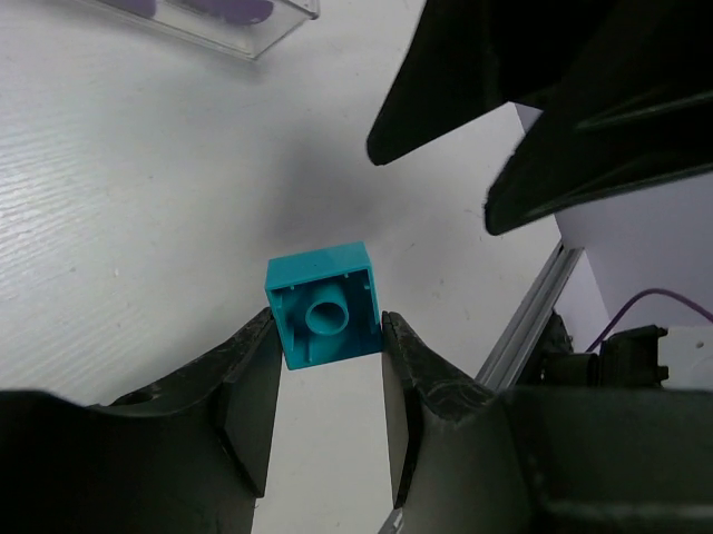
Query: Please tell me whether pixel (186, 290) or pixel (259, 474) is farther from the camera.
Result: Of pixel (186, 290) and pixel (259, 474), the one farther from the camera is pixel (186, 290).
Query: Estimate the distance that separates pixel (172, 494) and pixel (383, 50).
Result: The actual distance between pixel (172, 494) and pixel (383, 50) is close to 43.5 cm.
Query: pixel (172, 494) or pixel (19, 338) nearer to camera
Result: Pixel (172, 494) and pixel (19, 338) differ in depth, and the closer of them is pixel (172, 494).
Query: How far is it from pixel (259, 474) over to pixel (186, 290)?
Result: The actual distance between pixel (259, 474) and pixel (186, 290) is close to 16.2 cm.
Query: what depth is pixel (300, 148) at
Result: From the lens, pixel (300, 148) is about 32.4 cm away.
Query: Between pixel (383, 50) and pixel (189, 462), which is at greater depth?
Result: For pixel (383, 50) versus pixel (189, 462), the deeper object is pixel (383, 50).
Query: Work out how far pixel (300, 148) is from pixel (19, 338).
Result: From pixel (300, 148) to pixel (19, 338) it is 21.0 cm.
